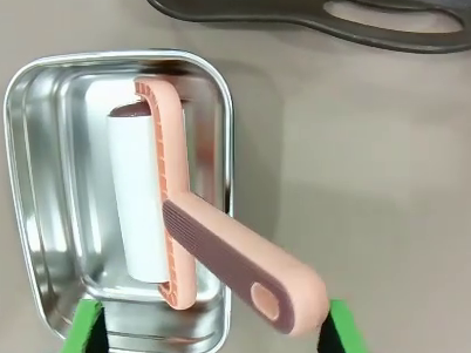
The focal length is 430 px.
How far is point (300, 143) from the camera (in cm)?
25.8
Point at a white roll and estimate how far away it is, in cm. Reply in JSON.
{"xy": [130, 122], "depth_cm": 21.7}
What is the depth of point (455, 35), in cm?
19.8
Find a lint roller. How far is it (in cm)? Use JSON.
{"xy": [281, 286], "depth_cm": 13.6}
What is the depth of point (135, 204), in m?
0.234
